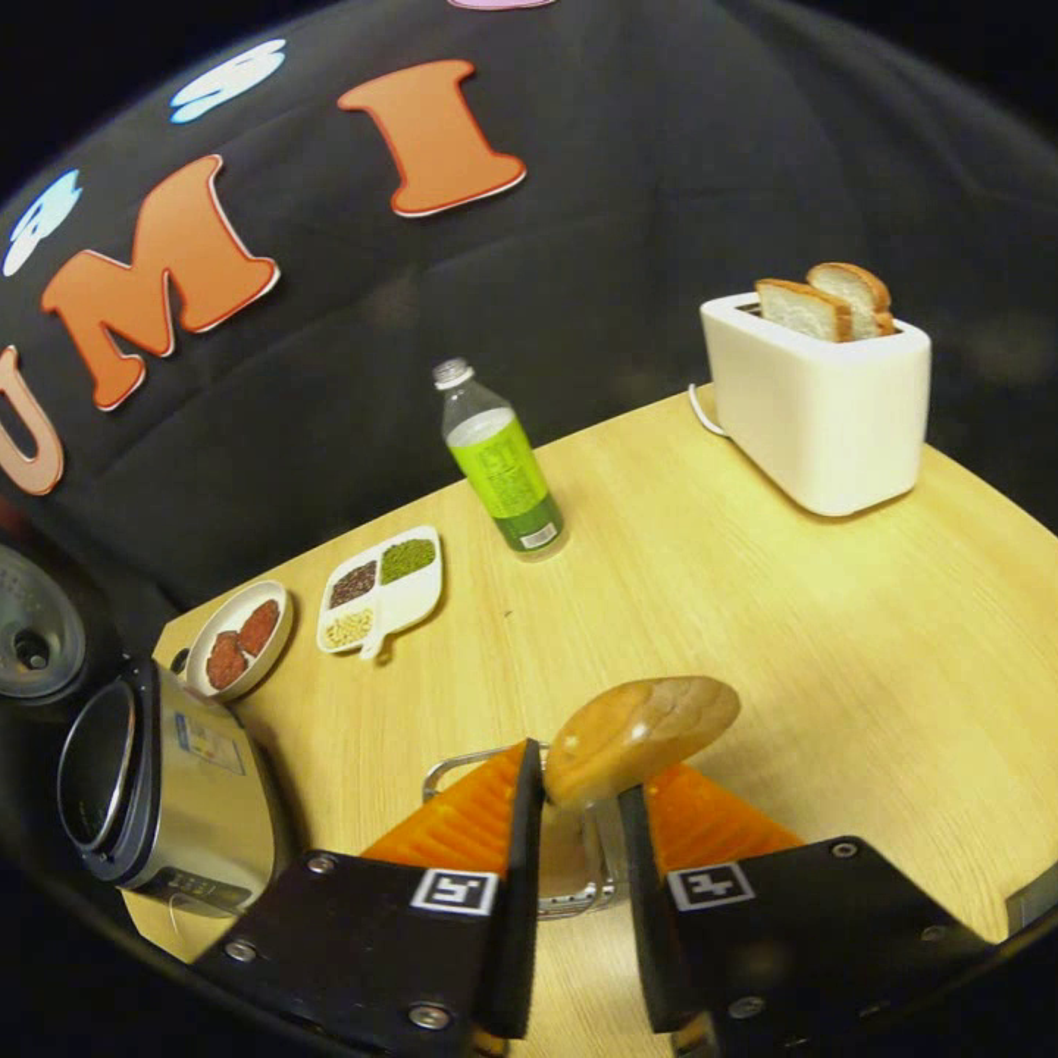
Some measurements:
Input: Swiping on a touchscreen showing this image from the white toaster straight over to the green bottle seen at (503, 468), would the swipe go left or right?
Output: left
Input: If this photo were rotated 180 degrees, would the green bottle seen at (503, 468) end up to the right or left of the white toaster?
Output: right
